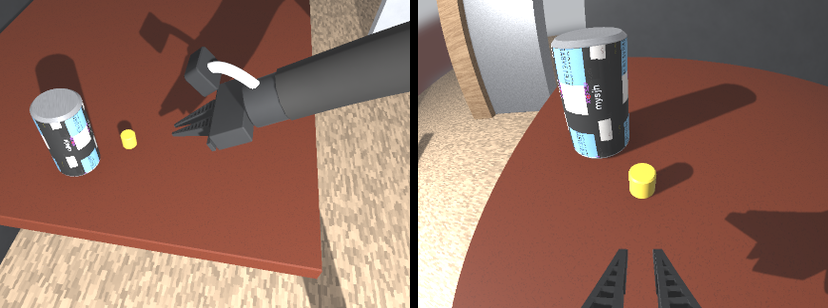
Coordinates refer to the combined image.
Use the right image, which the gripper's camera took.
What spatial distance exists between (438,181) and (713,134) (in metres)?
1.651

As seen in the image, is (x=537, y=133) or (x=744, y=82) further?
(x=744, y=82)

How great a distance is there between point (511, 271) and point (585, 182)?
0.108 m

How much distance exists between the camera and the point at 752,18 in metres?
0.431

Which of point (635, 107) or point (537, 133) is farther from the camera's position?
point (635, 107)

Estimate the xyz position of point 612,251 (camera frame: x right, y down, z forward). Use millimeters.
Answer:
(-9, 75, 145)

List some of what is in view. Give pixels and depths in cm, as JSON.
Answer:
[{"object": "can", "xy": [594, 89], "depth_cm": 15.7}, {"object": "cylinder", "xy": [642, 180], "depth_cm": 16.3}]

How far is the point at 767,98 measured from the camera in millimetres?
308

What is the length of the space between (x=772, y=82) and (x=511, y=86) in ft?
5.345

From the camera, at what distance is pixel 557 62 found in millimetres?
149

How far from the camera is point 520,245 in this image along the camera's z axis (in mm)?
148

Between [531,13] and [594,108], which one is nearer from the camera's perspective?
[594,108]

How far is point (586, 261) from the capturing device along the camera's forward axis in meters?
0.139

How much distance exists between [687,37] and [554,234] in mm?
596

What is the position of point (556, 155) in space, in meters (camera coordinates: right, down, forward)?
(-0.075, 0.002, 0.224)

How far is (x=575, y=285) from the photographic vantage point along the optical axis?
126 millimetres

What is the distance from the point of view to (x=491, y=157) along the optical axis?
1.177 m

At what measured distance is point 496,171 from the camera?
3.566 ft
